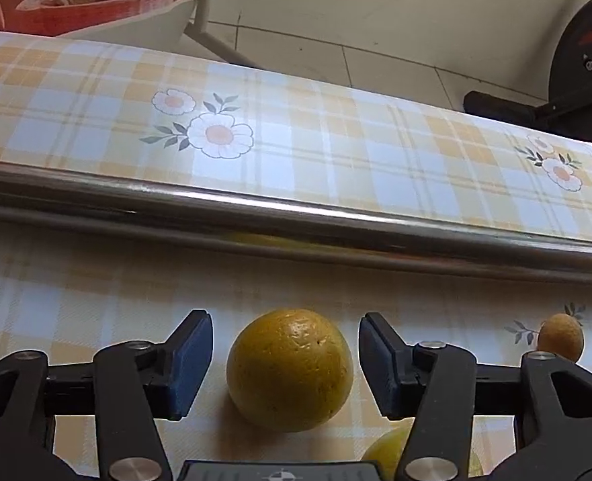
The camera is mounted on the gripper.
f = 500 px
Ranking point column 82, row 346 and point column 238, row 243 by depth, the farther comes out as point column 238, row 243.
Point column 275, row 272 has a depth from the camera of 0.23 m.
Point column 23, row 142 has a depth from the camera of 0.24 m.
